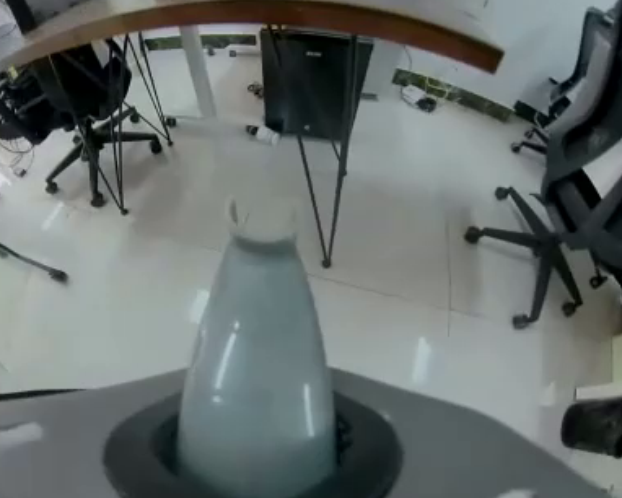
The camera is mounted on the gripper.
- Checking: how far is point (238, 93) from my camera right now?
(A) 1295 mm (B) 2403 mm
- (A)
- How far from point (238, 93) is point (429, 321)?
(A) 3002 mm (B) 5832 mm (C) 1545 mm
- (C)
- Of point (91, 342) and point (280, 104), which is a longer way from the camera?
(A) point (280, 104) (B) point (91, 342)
- (A)
- Quick one: depth of point (217, 218)?
(A) 3960 mm (B) 1902 mm (C) 914 mm
- (C)
- If I drew a straight line from point (245, 31) to point (388, 69), how long would it be?
(A) 1926 mm (B) 5851 mm (C) 3357 mm (D) 1105 mm
- (D)
- How far away from the viewer does point (245, 31) sit?
(A) 2174 mm (B) 1430 mm (C) 940 mm
- (B)
